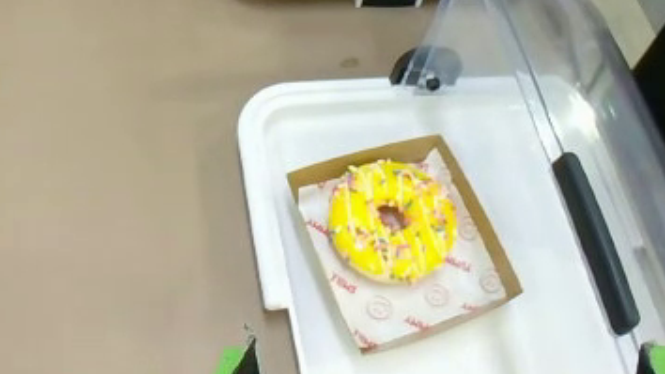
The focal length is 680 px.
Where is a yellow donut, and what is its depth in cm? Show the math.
Pixel: (389, 213)
Edges: (329, 217), (455, 225)
Span in the image = √((455 - 329)² + (225 - 217)²) = 126 px
Physical span ≈ 9.2 cm
Depth = focal length · physical span / span in the image = 680 · 9.2 / 126 = 49.7 cm
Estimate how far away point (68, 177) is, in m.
0.460
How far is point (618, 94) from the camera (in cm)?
41.3
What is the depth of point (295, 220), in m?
0.479
